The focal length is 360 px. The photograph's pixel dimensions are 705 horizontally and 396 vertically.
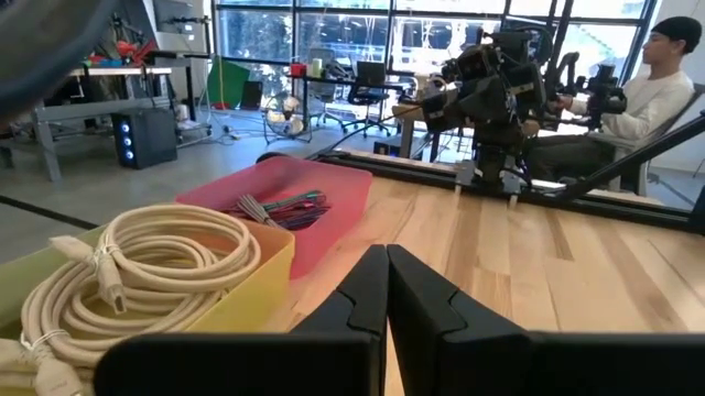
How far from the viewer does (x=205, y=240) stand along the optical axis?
41.6cm

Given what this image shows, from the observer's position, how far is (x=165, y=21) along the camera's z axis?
3618 millimetres

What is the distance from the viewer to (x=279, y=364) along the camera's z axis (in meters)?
0.04

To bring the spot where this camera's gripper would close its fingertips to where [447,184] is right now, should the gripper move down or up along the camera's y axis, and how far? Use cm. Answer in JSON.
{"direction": "up", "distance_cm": 5.5}

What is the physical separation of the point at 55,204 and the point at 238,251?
2888mm

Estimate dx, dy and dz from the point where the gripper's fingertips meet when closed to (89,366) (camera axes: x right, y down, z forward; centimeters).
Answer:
(-19.4, 9.6, 13.6)

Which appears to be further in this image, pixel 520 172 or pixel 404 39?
pixel 404 39

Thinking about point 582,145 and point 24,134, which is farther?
point 24,134

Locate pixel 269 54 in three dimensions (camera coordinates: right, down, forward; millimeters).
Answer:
(-1240, -2134, 5154)

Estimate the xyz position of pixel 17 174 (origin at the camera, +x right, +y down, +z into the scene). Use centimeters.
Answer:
(-275.7, -22.1, 288.3)

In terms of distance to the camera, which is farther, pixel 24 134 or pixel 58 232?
pixel 24 134

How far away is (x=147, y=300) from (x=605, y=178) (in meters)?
0.72

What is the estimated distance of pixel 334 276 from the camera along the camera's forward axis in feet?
1.38

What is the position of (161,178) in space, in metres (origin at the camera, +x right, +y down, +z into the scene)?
(-1.640, -0.193, 3.009)

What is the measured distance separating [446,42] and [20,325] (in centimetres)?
463.7

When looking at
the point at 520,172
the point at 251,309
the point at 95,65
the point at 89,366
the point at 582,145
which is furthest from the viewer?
the point at 95,65

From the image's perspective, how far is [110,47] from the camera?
314.6cm

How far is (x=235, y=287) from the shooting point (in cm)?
30.1

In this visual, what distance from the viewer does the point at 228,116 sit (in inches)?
206.98

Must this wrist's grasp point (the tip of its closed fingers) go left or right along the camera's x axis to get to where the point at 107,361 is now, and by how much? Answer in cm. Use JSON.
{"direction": "left", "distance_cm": 3.5}

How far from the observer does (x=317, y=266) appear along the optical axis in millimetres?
441

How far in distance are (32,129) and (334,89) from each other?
3.04 meters

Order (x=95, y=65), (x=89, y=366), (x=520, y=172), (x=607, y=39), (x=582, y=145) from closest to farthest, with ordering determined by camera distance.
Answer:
(x=89, y=366) → (x=520, y=172) → (x=582, y=145) → (x=95, y=65) → (x=607, y=39)

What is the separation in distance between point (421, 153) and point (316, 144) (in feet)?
5.96

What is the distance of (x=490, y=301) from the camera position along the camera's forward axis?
1.298ft

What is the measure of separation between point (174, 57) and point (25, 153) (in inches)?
64.21

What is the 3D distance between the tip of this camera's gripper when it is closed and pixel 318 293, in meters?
0.30
